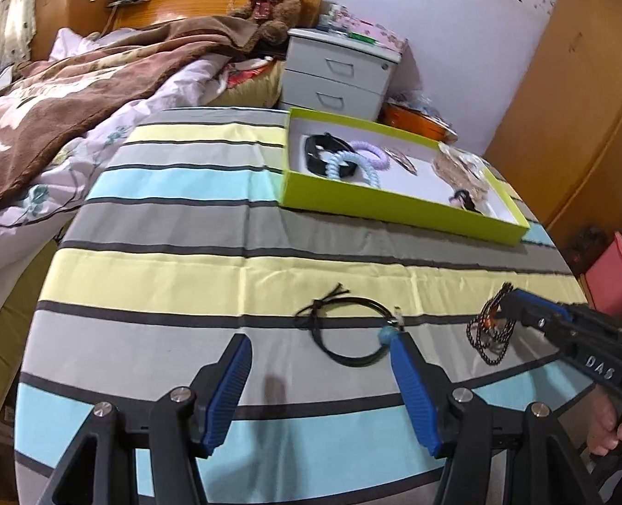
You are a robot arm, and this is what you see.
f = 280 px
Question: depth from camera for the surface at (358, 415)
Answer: 13.2 cm.

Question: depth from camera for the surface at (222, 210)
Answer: 21.1 cm.

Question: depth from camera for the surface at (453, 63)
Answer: 103.9 cm.

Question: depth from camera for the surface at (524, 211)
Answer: 35.5 cm.

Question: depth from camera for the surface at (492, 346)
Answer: 17.7 cm.

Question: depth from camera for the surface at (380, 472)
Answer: 11.1 cm.

